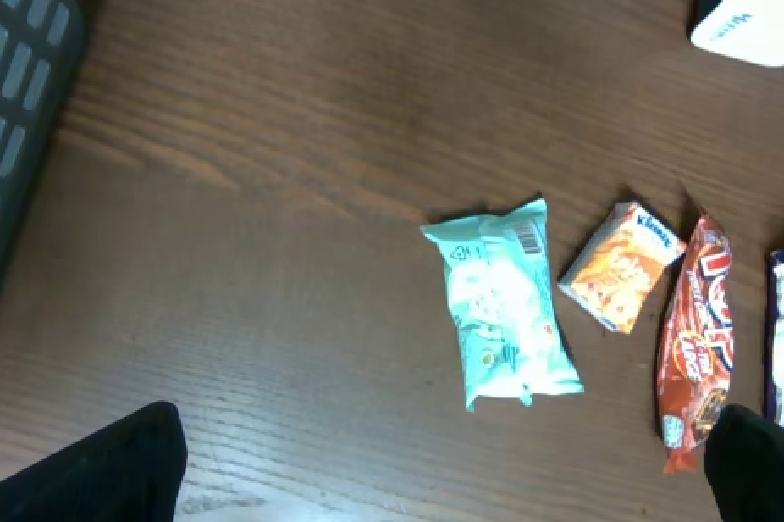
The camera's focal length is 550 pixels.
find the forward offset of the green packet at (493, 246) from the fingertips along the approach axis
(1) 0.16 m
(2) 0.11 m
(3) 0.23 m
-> (3) 0.23 m
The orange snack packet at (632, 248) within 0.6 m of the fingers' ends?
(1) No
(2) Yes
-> (2) Yes
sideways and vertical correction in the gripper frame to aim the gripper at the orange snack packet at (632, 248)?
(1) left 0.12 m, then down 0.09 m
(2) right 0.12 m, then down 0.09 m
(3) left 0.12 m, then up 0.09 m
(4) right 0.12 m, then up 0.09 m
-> (2) right 0.12 m, then down 0.09 m
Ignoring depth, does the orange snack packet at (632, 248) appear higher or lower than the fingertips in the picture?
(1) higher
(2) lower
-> (1) higher
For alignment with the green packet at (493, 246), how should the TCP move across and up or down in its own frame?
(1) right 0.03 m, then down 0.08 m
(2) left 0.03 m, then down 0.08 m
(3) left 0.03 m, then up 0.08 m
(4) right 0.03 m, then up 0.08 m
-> (1) right 0.03 m, then down 0.08 m
